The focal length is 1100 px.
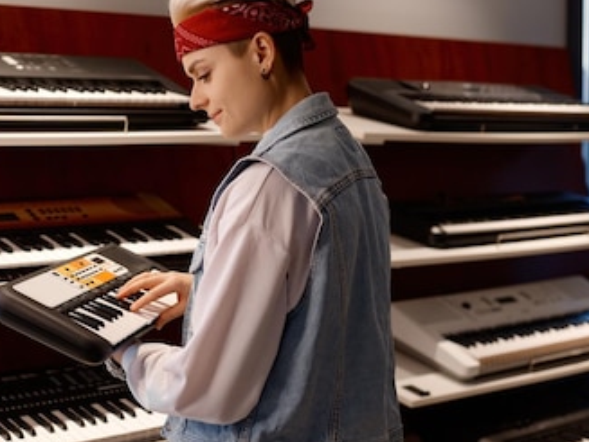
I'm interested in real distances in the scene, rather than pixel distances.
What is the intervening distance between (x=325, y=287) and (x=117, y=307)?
0.43 metres

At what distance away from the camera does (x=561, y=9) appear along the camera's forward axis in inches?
157

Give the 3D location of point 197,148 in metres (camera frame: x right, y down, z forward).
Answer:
(-0.25, -0.18, 2.79)

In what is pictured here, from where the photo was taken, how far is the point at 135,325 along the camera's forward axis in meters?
1.73

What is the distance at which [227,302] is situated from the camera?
1.47 metres

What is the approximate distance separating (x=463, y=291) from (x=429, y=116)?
843 millimetres

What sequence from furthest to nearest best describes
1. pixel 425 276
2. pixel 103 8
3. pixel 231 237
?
pixel 425 276, pixel 103 8, pixel 231 237

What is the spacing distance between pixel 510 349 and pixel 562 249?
374 mm

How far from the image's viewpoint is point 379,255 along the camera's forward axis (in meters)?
1.63

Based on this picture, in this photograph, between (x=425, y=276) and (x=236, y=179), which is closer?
(x=236, y=179)

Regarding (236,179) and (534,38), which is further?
(534,38)

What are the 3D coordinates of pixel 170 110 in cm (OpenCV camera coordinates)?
(-26, -23, 229)

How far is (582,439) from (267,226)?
187 centimetres

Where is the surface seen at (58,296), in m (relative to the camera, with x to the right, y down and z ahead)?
(-0.39, 0.12, 1.78)

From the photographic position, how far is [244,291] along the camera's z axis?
1472mm

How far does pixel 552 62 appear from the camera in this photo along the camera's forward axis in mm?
3898

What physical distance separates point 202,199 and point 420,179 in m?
0.85

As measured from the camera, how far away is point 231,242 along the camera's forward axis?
1.48m

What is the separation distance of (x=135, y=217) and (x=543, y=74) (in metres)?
1.95

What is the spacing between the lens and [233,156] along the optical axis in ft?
9.50

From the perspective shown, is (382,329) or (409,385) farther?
(409,385)

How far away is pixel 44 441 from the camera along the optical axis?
6.71ft

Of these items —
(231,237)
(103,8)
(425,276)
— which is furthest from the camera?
(425,276)
